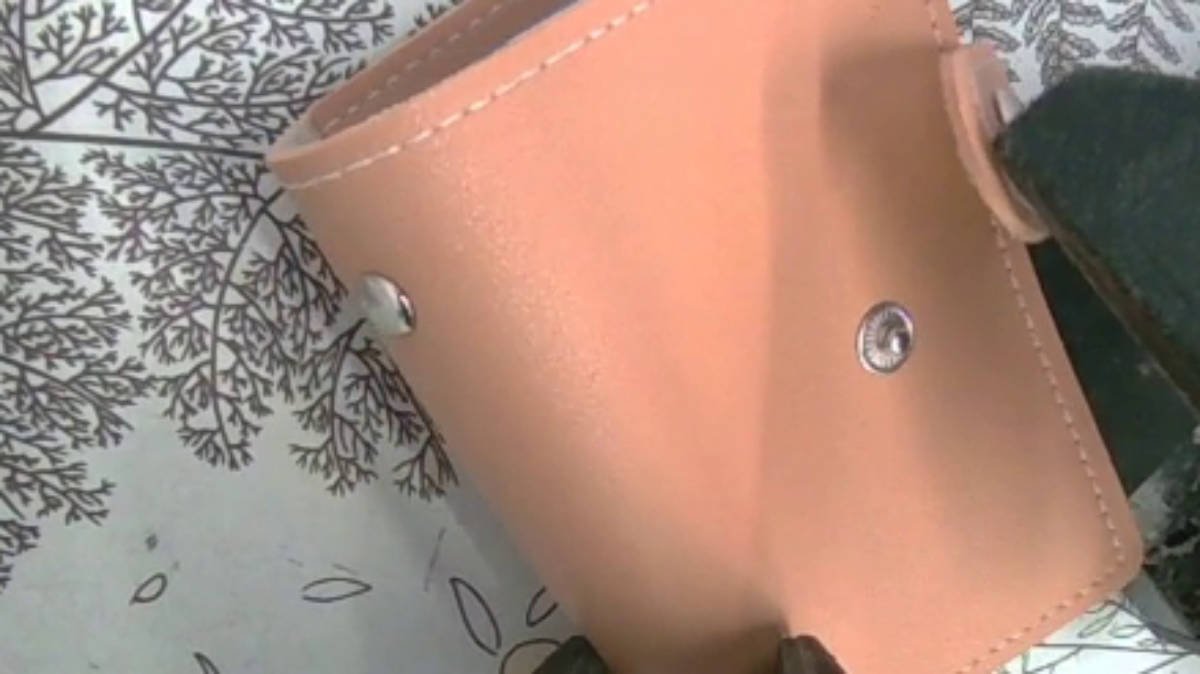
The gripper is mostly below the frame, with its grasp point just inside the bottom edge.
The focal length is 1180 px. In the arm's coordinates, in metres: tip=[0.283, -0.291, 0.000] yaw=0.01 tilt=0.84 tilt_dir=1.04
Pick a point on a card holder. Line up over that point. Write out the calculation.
Card holder: at (631, 184)
Where the gripper would land: (689, 658)
Error right in the image ≈ -0.014 m
Error up in the image ≈ 0.056 m
Image right, in the arm's axes = (cos(yaw), sin(yaw)) = (cos(0.01), sin(0.01)) = (1.000, 0.010)
Image up, in the arm's axes = (-sin(yaw), cos(yaw)) = (-0.010, 1.000)
Move = error right × image right + error up × image up = -0.014 × (1.000, 0.010) + 0.056 × (-0.010, 1.000) = (-0.015, 0.056) m
Target = tip + move = (0.283, -0.291) + (-0.015, 0.056) = (0.268, -0.235) m
Length of the move = √((-0.015)² + 0.056²) = 0.058 m
Lined up to begin with (within 0.02 m)? 0.058 ≥ 0.02, so no
